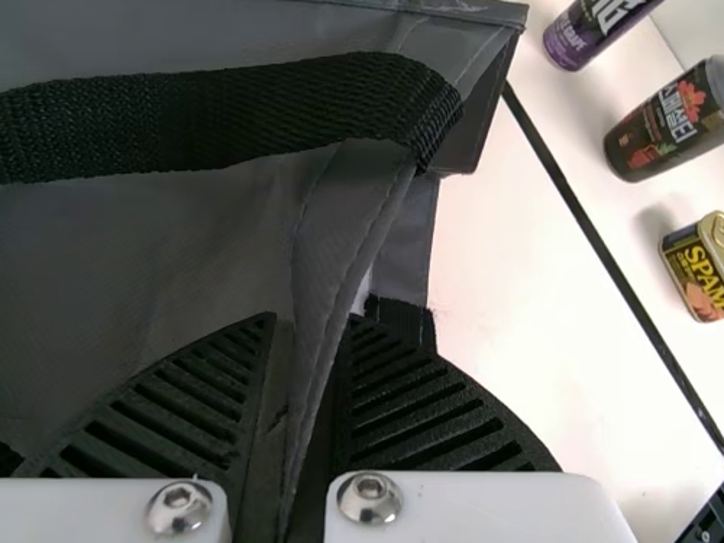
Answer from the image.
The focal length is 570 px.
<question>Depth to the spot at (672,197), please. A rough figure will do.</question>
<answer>Around 0.61 m.</answer>
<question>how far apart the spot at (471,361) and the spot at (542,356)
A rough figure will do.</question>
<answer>Around 0.07 m.</answer>
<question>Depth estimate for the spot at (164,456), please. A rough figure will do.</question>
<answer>Around 0.08 m.</answer>
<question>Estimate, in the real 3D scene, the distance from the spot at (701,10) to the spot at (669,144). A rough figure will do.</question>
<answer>Around 0.26 m.</answer>
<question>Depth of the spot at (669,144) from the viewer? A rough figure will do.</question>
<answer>Around 0.52 m.</answer>
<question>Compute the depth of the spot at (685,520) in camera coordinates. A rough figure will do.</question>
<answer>Around 0.48 m.</answer>
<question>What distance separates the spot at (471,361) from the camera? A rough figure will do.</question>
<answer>Around 0.44 m.</answer>
